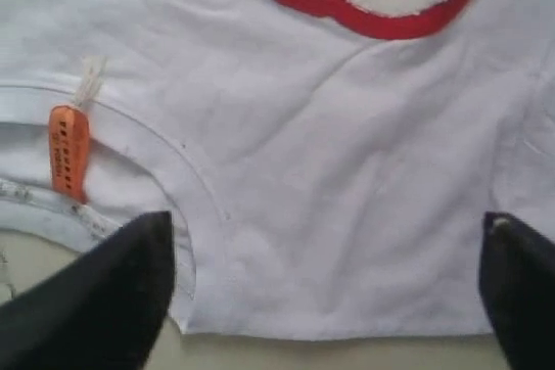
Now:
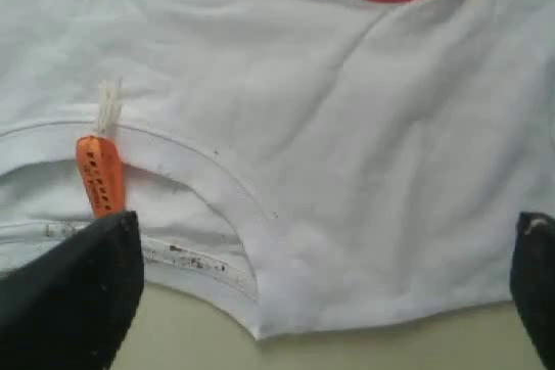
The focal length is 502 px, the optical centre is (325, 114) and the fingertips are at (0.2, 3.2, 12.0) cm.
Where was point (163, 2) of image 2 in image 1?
out of view
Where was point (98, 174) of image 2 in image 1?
[66, 144]
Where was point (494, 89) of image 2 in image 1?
[450, 136]
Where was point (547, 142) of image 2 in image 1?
[486, 193]
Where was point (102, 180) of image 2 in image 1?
[69, 151]
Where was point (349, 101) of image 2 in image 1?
[318, 122]
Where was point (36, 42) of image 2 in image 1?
[29, 6]
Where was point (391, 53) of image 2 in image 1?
[365, 85]
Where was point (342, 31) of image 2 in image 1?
[325, 55]
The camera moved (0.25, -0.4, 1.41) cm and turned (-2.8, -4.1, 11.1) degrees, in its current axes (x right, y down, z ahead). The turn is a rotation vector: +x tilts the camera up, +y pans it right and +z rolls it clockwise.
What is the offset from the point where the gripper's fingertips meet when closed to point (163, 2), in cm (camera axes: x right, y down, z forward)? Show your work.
Match in image 1: out of view, so can't triangulate
Depth ≈ 22.9 cm
Right of the camera = (x - centre x) × depth / focal length = (163 - 325) × 22.9 / 502 = -7.4 cm
Down from the camera = (y - centre y) × depth / focal length = (2 - 114) × 22.9 / 502 = -5.1 cm
From the fingertips = (right, down, depth) - fingertips = (-7.4, -5.1, 22.9) - (0.2, 3.2, 12.0) = (-7.6, -8.3, 10.9) cm
Between the fingers? no
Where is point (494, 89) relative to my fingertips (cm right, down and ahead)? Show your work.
Match in image 1: (450, 136)
Lens distortion: small
Without the rotation = (450, 136) rotated by (2.8, 4.1, -11.1) degrees = (488, 83)
Parallax in x = 488 - 494 = -6 px, too small to triangulate
Depth ≈ 22.3 cm
Right of the camera = (x - centre x) × depth / focal length = (494 - 325) × 22.3 / 502 = 7.5 cm
Down from the camera = (y - centre y) × depth / focal length = (89 - 114) × 22.3 / 502 = -1.1 cm
From the fingertips = (right, down, depth) - fingertips = (7.5, -1.1, 22.3) - (0.2, 3.2, 12.0) = (7.3, -4.3, 10.3) cm
Between the fingers? no
